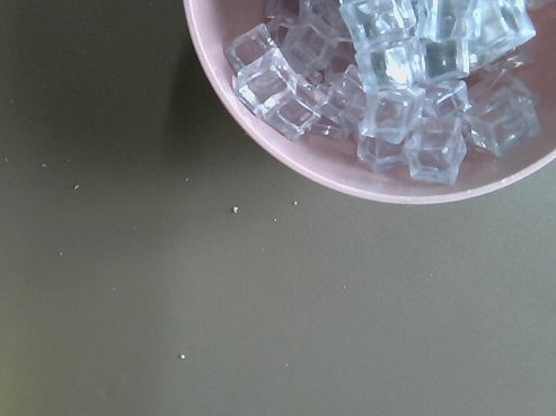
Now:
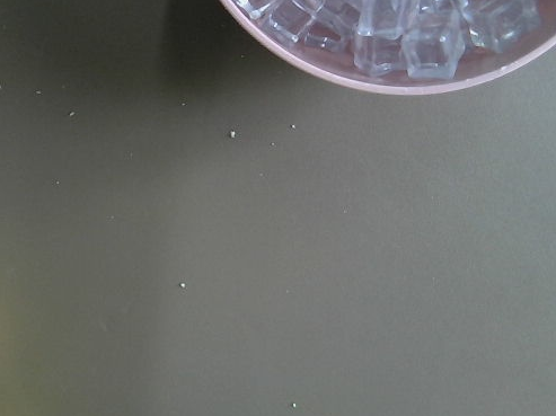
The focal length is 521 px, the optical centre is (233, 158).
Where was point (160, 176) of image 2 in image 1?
[163, 249]
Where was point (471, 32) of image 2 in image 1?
[473, 132]
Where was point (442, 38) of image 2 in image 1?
[444, 150]
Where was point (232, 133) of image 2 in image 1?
[235, 209]
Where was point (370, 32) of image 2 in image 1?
[373, 133]
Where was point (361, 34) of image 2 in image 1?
[364, 134]
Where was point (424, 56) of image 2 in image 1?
[426, 161]
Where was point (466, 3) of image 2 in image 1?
[468, 106]
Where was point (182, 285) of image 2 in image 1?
[181, 356]
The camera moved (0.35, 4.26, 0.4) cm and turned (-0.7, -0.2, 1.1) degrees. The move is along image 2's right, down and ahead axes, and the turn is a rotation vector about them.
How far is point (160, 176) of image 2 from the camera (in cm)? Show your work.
In image 1: (163, 249)
Lens distortion: small
With the camera's turn undone = (163, 249) rotated by (0.7, 0.2, -1.1) degrees = (167, 244)
Disparity in y = 244 - 176 = 68 px
Pixels from centre = 244 - 158 = 86 px
Depth = (focal length × move down - pixels from centre × move ahead) / disparity = (521 × 4.26 - 86 × 0.4) / 68 = (2219.46 - 34.4) / 68 = 2185.06 / 68 = 32.1 cm
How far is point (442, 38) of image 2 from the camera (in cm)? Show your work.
In image 1: (444, 150)
Lens distortion: small
With the camera's turn undone = (444, 150) rotated by (0.7, 0.2, -1.1) degrees = (446, 140)
Disparity in y = 140 - 38 = 102 px
Pixels from centre = 140 - 158 = -18 px
Depth = (focal length × move down - pixels from centre × move ahead) / disparity = (521 × 4.26 - (-18) × 0.4) / 102 = (2219.46 - (-7.2)) / 102 = 2226.66 / 102 = 21.8 cm
